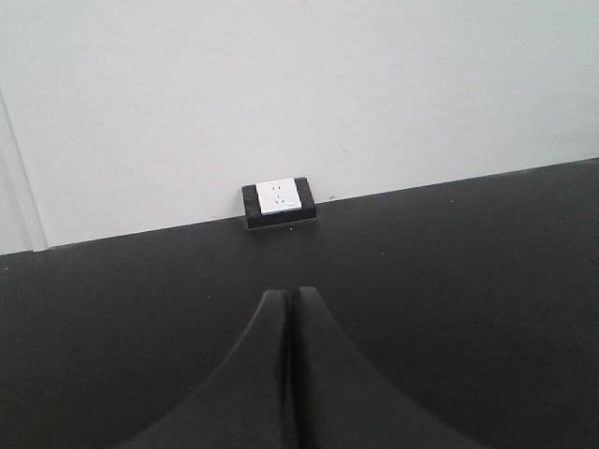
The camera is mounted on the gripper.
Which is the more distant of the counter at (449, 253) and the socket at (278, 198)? The socket.
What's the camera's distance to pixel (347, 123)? 1.009 m.
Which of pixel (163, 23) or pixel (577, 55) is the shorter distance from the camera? Pixel (163, 23).
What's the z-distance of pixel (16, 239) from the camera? 0.959 m.
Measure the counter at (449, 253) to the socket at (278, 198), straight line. 0.370 m.
